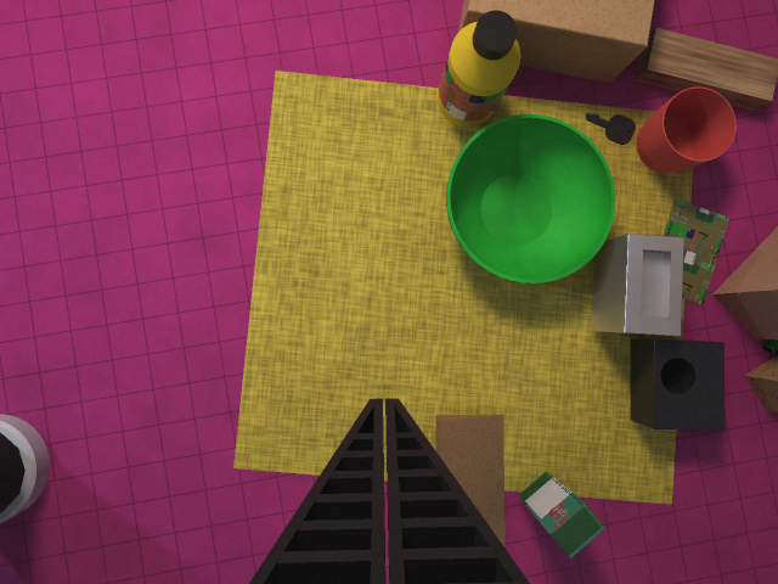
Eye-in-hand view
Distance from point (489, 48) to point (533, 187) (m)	0.15
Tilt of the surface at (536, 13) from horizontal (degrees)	0
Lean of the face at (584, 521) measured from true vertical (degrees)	90
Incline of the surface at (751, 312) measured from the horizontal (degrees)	90
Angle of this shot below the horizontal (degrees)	86
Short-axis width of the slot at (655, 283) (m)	0.02
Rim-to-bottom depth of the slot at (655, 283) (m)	0.01
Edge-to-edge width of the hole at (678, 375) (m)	0.03
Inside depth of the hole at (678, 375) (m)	0.04
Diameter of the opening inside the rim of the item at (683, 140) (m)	0.06
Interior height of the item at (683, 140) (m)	0.05
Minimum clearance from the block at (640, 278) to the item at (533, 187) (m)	0.01
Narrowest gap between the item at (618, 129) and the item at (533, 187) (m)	0.05
